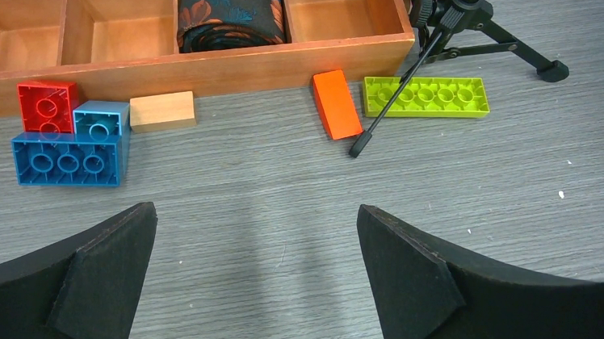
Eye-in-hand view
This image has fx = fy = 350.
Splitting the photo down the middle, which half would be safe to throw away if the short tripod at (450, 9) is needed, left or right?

left

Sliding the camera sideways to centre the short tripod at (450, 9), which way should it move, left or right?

right

